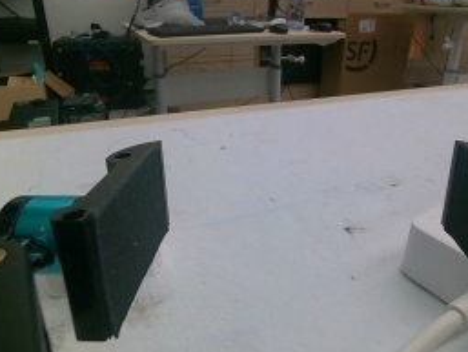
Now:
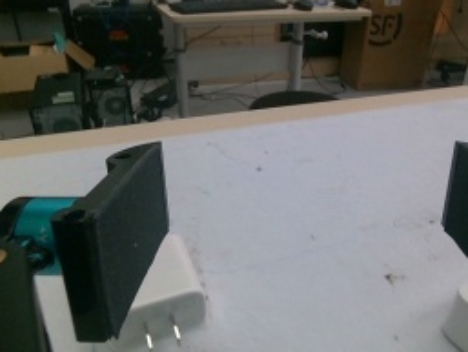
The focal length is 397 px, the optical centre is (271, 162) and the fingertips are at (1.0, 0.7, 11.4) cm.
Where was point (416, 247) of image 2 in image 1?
[377, 205]
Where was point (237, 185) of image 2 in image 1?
[199, 160]
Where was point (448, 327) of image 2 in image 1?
[406, 266]
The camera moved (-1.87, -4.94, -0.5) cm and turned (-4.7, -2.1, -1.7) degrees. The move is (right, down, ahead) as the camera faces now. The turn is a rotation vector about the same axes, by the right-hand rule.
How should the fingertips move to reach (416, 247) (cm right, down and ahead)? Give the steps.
Same point in image 1: (377, 205)
Lens distortion: small
Without the rotation = (377, 205) rotated by (4.7, 2.1, 1.7) degrees = (391, 176)
Shift in y = 176 - 247 = -71 px
Pixels from centre = 176 - 162 = 14 px
Depth = (focal length * move down - pixels from centre * move ahead) / shift = (397 * (-4.94) - 14 * (-0.5)) / (-71) = (-1961.18 - (-7)) / (-71) = -1954.18 / (-71) = 27.5 cm
Right of the camera = (x - centre x) * depth / focal length = (416 - 271) * 27.5 / 397 = 10.0 cm
Down from the camera = (y - centre y) * depth / focal length = (247 - 162) * 27.5 / 397 = 5.9 cm
Offset = (right, down, depth) - fingertips = (10.0, 5.9, 27.5) - (1.0, 0.7, 11.4) = (9.0, 5.2, 16.1) cm
Would the fingertips close on that exact spot? no
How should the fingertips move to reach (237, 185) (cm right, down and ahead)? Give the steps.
Same point in image 1: (199, 160)
Lens distortion: small
Without the rotation = (199, 160) rotated by (4.7, 2.1, 1.7) degrees = (214, 126)
Shift in y = 126 - 185 = -59 px
Pixels from centre = 126 - 162 = -36 px
Depth = (focal length * move down - pixels from centre * move ahead) / shift = (397 * (-4.94) - (-36) * (-0.5)) / (-59) = (-1961.18 - 18) / (-59) = -1979.18 / (-59) = 33.5 cm
Right of the camera = (x - centre x) * depth / focal length = (237 - 271) * 33.5 / 397 = -2.9 cm
Down from the camera = (y - centre y) * depth / focal length = (185 - 162) * 33.5 / 397 = 1.9 cm
Offset = (right, down, depth) - fingertips = (-2.9, 1.9, 33.5) - (1.0, 0.7, 11.4) = (-3.9, 1.2, 22.1) cm
Would the fingertips close on that exact spot? no
